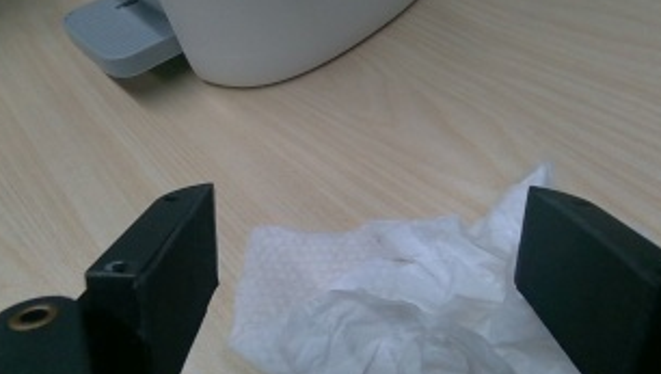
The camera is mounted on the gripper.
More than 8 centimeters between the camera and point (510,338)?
Yes
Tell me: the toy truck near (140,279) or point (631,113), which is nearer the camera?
Not in view
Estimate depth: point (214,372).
14.9 centimeters
